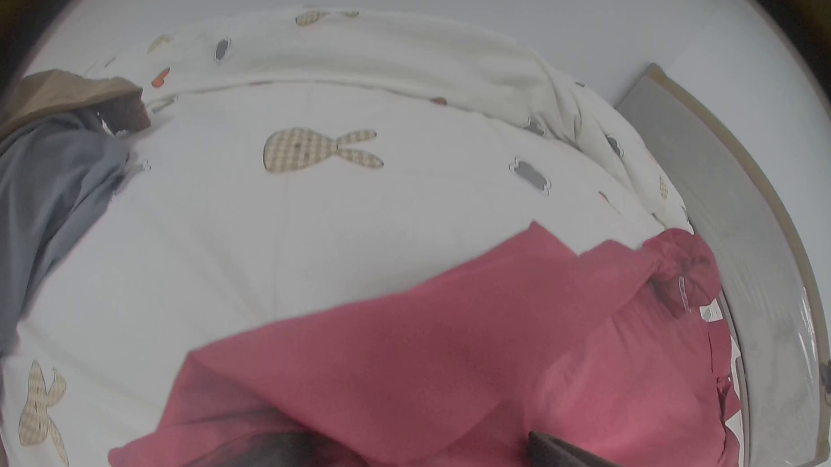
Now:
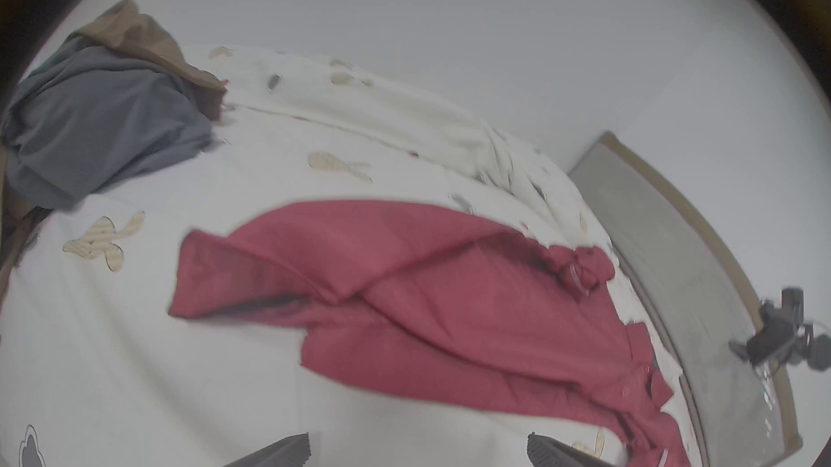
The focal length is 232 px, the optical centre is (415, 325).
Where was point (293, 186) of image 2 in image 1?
[232, 228]
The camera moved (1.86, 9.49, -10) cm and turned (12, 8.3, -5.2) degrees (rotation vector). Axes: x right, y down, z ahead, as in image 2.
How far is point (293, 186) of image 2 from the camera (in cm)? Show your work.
Same point in image 1: (232, 228)
Lens distortion: too large to triangulate
Estimated depth ≈ 18.5 cm
